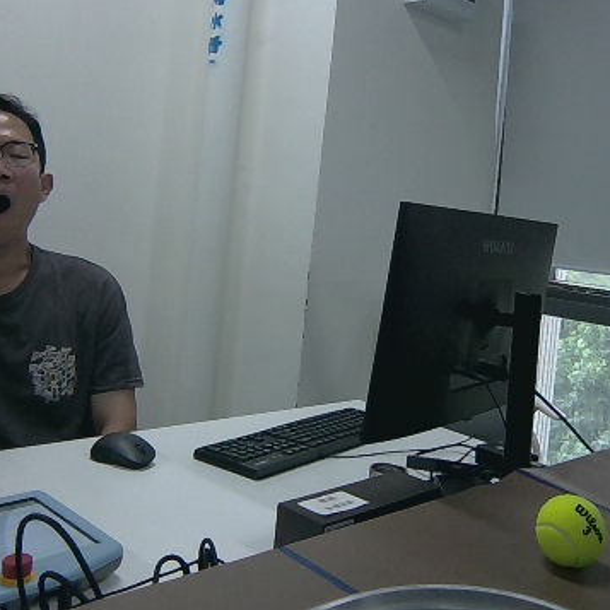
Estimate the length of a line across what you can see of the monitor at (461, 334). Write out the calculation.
True size ≈ 31.8 cm
Opposite edges: (448, 424), (481, 212)
Apparent size = sqrt((481 - 448)^2 + (424 - 212)^2) = 215 px
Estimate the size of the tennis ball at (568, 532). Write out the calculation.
True size ≈ 6.8 cm
Opposite edges: (540, 546), (601, 516)
Apparent size = sqrt((601 - 540)^2 + (546 - 516)^2) = 68 px
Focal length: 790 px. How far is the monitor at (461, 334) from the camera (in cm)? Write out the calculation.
Depth = focal length * true size / apparent size = 790 * 31.8 / 215 = 116.8 cm
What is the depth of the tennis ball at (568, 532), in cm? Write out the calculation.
Depth = focal length * true size / apparent size = 790 * 6.8 / 68 = 79.0 cm
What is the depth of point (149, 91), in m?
2.505
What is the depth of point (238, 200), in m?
2.574
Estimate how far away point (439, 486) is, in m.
1.118
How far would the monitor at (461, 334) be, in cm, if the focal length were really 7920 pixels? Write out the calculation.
Depth = focal length * true size / apparent size = 7920 * 31.8 / 215 = 1171.4 cm
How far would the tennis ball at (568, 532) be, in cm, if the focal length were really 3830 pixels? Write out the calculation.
Depth = focal length * true size / apparent size = 3830 * 6.8 / 68 = 383.0 cm
